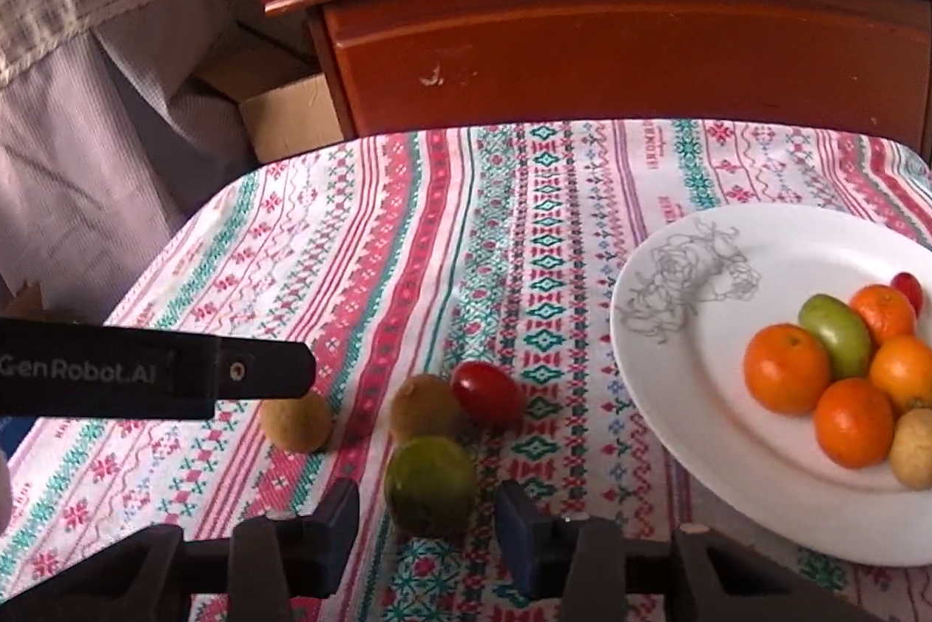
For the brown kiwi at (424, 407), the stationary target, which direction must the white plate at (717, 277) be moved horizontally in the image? left
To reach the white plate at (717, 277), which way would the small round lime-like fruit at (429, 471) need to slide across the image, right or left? right
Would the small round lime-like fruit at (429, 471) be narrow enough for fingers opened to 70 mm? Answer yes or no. Yes.
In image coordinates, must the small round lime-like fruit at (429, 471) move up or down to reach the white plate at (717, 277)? up
